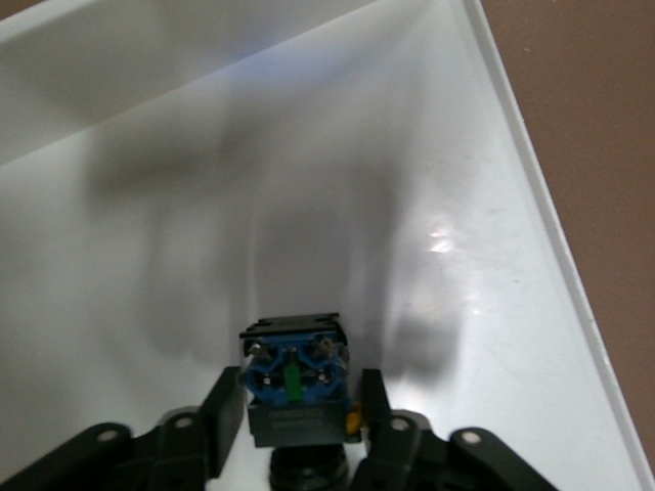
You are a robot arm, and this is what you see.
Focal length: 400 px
Which one is less deep in the scene, the white drawer floor located at (x=154, y=205) or the point at (x=52, y=25)? point at (x=52, y=25)
Using depth, how far is the white drawer floor located at (x=154, y=205) from the point at (x=492, y=107)? (in m) 0.133
For the point at (x=219, y=139) and the point at (x=332, y=358), which is farther from the camera? point at (x=219, y=139)
Tell me the distance from the viewpoint to the point at (x=435, y=265). (in m) 0.150
